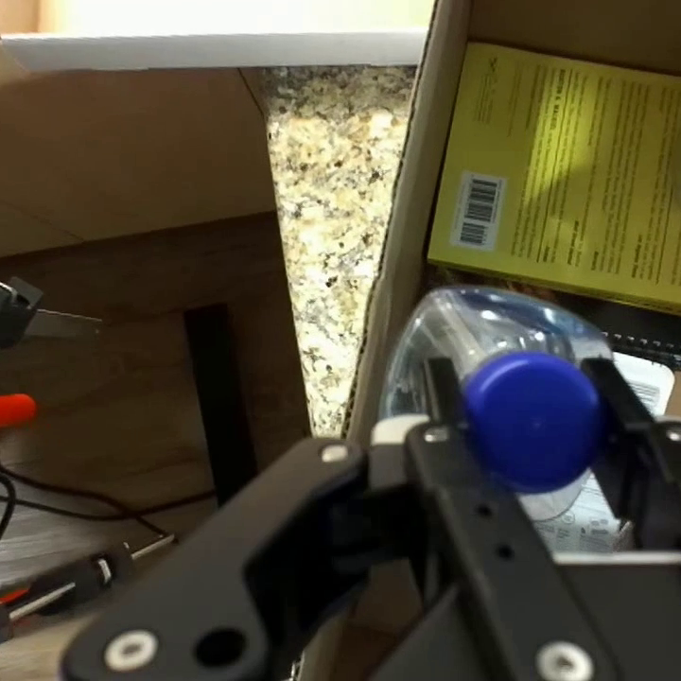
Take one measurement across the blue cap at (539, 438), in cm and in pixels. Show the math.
Actual span ≈ 3.1 cm
Endpoints: (522, 352), (550, 491)
Apparent span = √((550 − 522)² + (491 − 352)²) = 142 px
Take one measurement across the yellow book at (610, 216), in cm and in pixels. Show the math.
Actual span ≈ 14.4 cm
Endpoints: (594, 298), (639, 70)
Apparent span = √((639 − 594)² + (298 − 70)²) = 232 px
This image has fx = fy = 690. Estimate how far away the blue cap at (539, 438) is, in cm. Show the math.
Distance from the camera = focal length × actual span ÷ apparent span = 690 × 3.1 ÷ 142 = 15.1 cm
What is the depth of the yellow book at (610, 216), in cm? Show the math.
Distance from the camera = focal length × actual span ÷ apparent span = 690 × 14.4 ÷ 232 = 42.8 cm
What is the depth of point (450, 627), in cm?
8.4
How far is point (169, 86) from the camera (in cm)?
72.0
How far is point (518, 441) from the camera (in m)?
0.149
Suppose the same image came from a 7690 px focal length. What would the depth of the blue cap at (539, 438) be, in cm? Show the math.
Distance from the camera = focal length × actual span ÷ apparent span = 7690 × 3.1 ÷ 142 = 167.9 cm
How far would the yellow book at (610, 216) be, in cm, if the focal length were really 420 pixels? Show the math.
Distance from the camera = focal length × actual span ÷ apparent span = 420 × 14.4 ÷ 232 = 26.1 cm
